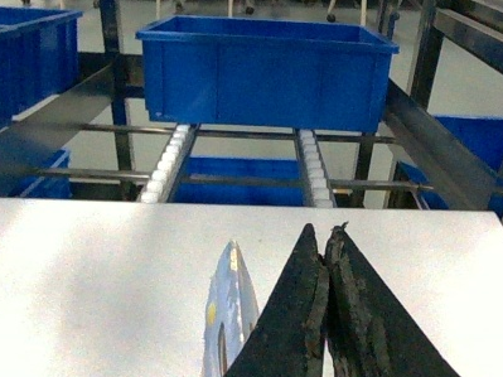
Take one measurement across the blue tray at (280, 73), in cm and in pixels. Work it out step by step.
Real size ≈ 44.1 cm
Edge pixels: (143, 67), (386, 79)
Apparent size = √((386 - 143)² + (79 - 67)²) = 243 px
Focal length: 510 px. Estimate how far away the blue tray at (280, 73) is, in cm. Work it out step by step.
Distance from the camera = focal length × real size / apparent size = 510 × 44.1 / 243 = 92.6 cm
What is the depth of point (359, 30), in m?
1.194
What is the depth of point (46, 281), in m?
0.429
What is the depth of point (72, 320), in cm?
39.6
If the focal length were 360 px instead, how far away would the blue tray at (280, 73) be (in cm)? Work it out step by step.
Distance from the camera = focal length × real size / apparent size = 360 × 44.1 / 243 = 65.3 cm
